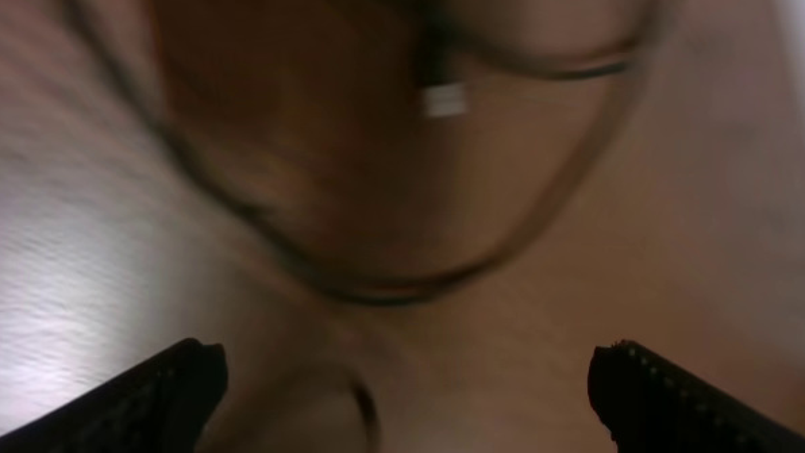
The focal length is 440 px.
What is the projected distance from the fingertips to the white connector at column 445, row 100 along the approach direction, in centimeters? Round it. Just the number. 14
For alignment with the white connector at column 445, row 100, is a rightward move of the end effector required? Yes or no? Yes.
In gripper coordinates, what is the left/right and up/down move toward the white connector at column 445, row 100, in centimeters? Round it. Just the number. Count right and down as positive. 2, -3
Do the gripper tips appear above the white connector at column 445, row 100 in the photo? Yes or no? No.
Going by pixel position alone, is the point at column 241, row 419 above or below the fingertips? Below.
